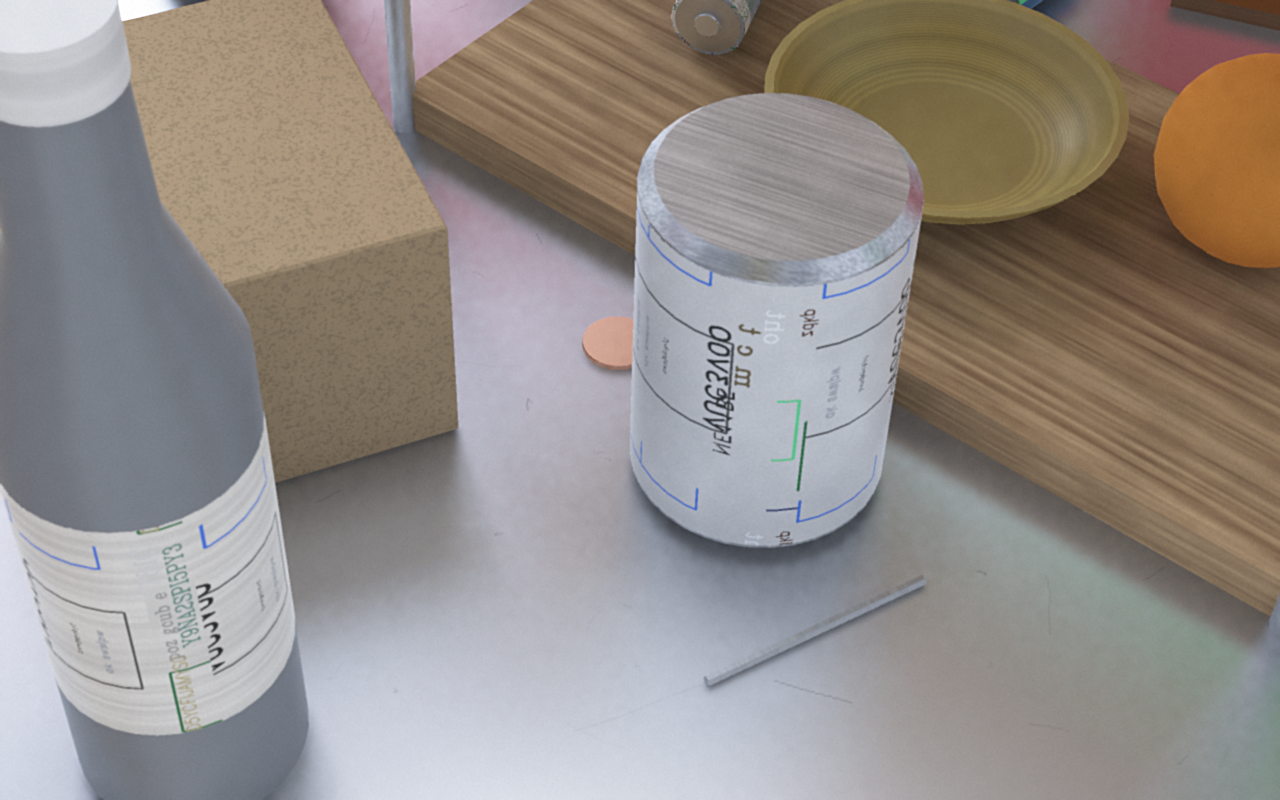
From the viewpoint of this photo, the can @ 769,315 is 54 cm away.
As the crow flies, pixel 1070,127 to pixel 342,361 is 26 cm.
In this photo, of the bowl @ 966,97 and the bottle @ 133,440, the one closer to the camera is the bottle.
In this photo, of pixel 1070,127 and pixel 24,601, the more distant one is pixel 1070,127.
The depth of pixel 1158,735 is 57 cm.
